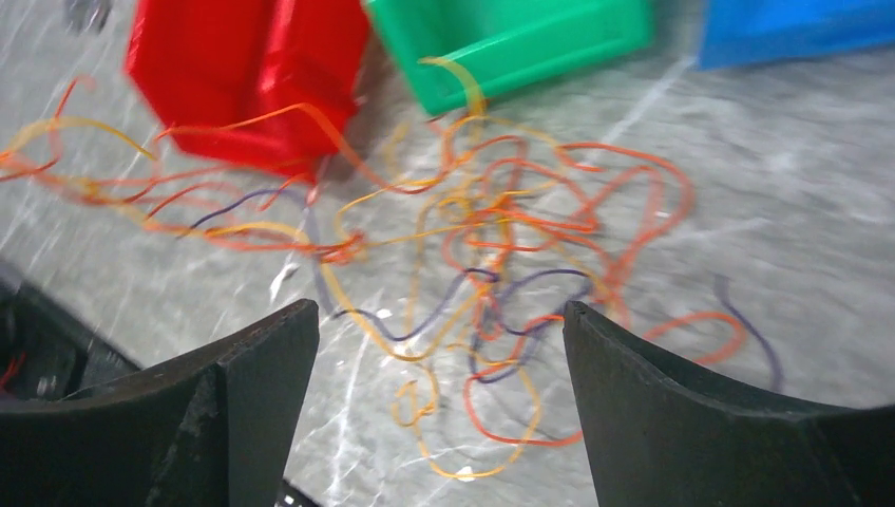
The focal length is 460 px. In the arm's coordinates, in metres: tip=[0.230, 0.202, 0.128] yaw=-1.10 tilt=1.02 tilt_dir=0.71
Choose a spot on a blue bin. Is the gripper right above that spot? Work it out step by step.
Blue bin: at (759, 31)
Where the gripper would land: (524, 304)
Error right in the image ≈ 0.110 m
Error up in the image ≈ 0.109 m
Image right, in the arm's axes = (cos(yaw), sin(yaw)) = (cos(-1.10), sin(-1.10)) = (0.454, -0.891)
Image up, in the arm's axes = (-sin(yaw), cos(yaw)) = (0.891, 0.454)
Move = error right × image right + error up × image up = 0.110 × (0.454, -0.891) + 0.109 × (0.891, 0.454) = (0.147, -0.049) m
New position = tip + move = (0.230, 0.202) + (0.147, -0.049) = (0.377, 0.153) m
Length of the move = √(0.147² + (-0.049)²) = 0.155 m
Lined up (within 0.02 m)? 0.155 ≥ 0.02, so no
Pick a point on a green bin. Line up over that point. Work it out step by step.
Green bin: at (520, 41)
Where the gripper would land: (524, 304)
Error right in the image ≈ 0.013 m
Error up in the image ≈ 0.128 m
Image right, in the arm's axes = (cos(yaw), sin(yaw)) = (cos(-1.10), sin(-1.10)) = (0.454, -0.891)
Image up, in the arm's axes = (-sin(yaw), cos(yaw)) = (0.891, 0.454)
Move = error right × image right + error up × image up = 0.013 × (0.454, -0.891) + 0.128 × (0.891, 0.454) = (0.120, 0.047) m
New position = tip + move = (0.230, 0.202) + (0.120, 0.047) = (0.350, 0.249) m
Length of the move = √(0.120² + 0.047²) = 0.129 m
Lined up before moving (within 0.02 m)? 0.129 ≥ 0.02, so no
